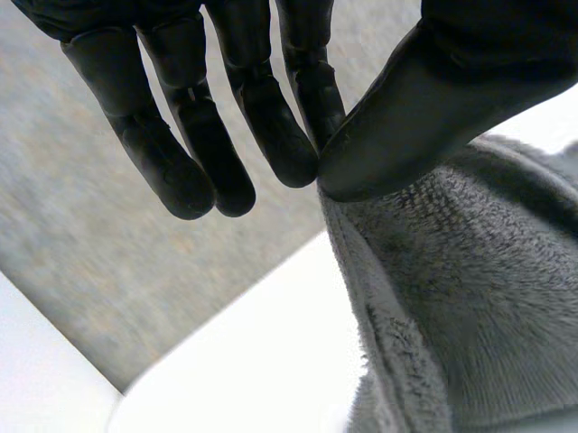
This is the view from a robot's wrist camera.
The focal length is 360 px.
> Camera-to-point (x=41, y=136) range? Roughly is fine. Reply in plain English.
Its depth is about 596 millimeters.
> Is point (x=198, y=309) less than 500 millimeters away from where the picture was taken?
no
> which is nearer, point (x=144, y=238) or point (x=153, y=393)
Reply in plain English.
Point (x=153, y=393) is nearer the lens.
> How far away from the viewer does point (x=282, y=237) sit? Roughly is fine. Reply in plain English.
The depth is 702 millimeters.
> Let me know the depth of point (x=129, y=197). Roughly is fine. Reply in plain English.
Point (x=129, y=197) sits about 634 millimeters away.
